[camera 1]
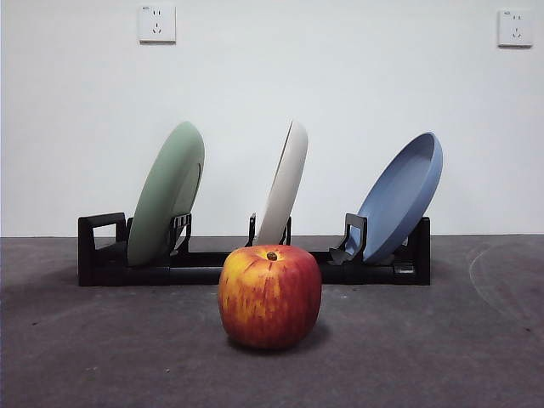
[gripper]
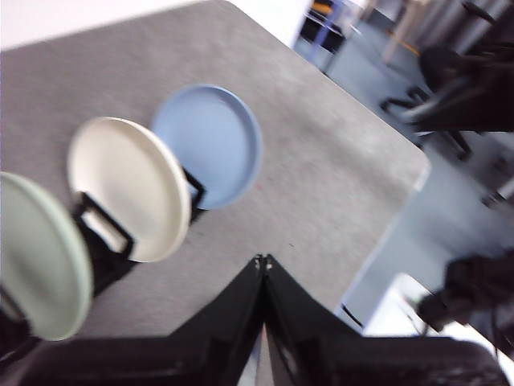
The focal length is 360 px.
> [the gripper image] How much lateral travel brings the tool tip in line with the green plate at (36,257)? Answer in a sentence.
The side-to-side move that centers the gripper on the green plate at (36,257) is 24.8 centimeters left.
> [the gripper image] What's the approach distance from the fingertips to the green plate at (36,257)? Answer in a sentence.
Along the tool axis, the green plate at (36,257) sits beyond the tool tip by 23.7 centimeters.
